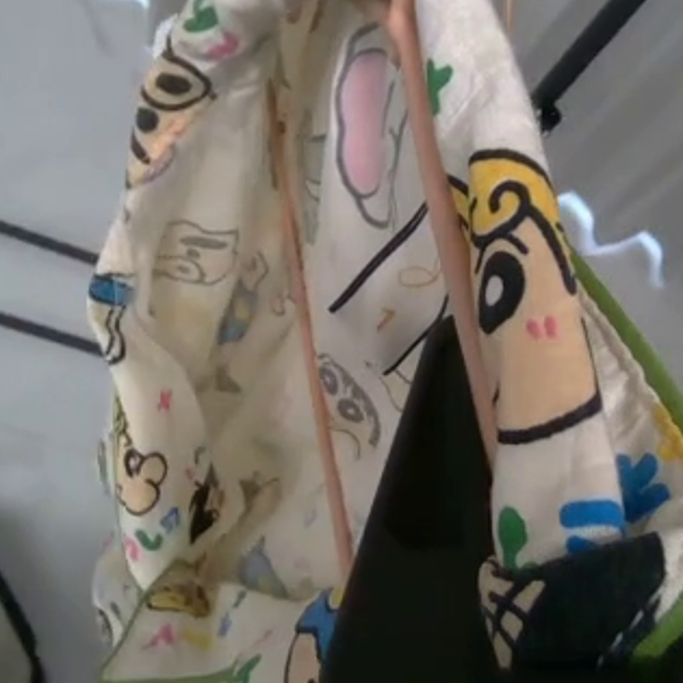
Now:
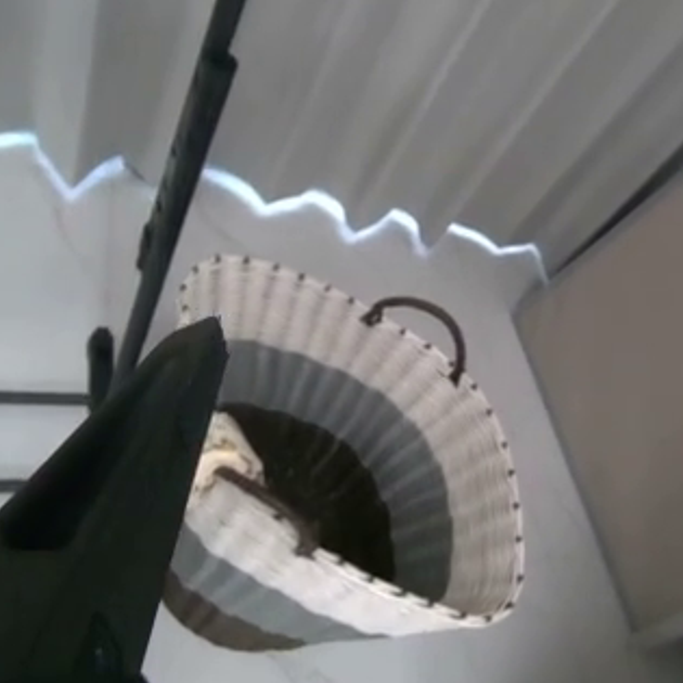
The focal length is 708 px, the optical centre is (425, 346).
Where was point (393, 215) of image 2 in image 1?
[641, 238]
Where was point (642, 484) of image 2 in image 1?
out of view
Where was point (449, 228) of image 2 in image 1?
out of view
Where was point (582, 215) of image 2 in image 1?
out of view
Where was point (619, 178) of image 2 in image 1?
out of view
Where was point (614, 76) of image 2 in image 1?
out of view
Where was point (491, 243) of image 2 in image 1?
out of view
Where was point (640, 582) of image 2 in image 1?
out of view
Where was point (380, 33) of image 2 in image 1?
out of view
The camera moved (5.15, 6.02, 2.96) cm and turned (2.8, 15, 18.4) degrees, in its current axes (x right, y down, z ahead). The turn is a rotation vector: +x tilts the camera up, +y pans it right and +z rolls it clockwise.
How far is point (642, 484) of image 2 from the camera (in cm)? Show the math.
Match in image 1: out of view, so can't triangulate
Depth ≈ 143.9 cm
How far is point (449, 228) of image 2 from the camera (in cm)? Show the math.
Match in image 1: out of view, so can't triangulate
Depth ≈ 170.2 cm
